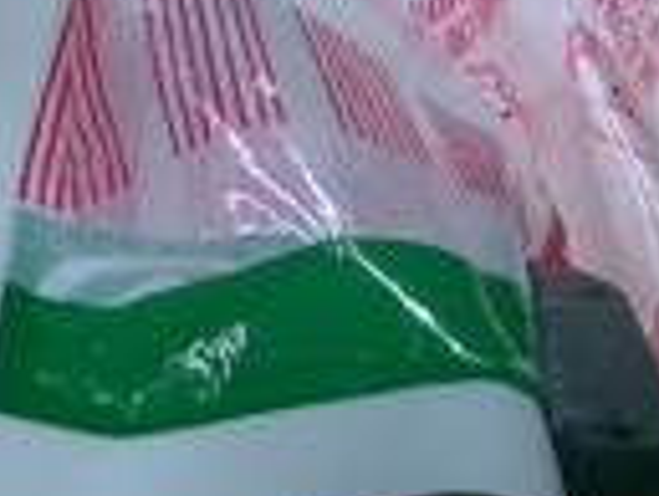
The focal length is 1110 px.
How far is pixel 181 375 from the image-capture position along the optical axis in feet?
0.273

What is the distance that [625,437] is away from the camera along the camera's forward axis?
82 mm

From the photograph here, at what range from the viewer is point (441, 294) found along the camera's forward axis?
88 millimetres

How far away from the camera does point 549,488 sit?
78 millimetres

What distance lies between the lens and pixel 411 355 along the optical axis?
0.277 feet

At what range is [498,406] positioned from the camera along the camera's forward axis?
8.2cm

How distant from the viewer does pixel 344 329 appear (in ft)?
0.281
